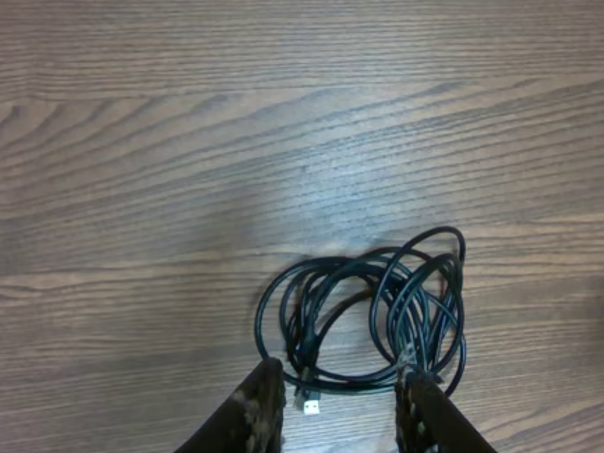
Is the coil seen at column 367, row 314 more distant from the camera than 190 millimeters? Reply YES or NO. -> YES
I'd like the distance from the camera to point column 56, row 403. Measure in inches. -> 13.8
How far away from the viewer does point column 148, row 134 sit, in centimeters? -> 35.1
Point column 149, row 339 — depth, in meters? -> 0.354
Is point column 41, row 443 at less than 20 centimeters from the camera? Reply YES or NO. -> NO
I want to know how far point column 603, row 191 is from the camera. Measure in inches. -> 14.5
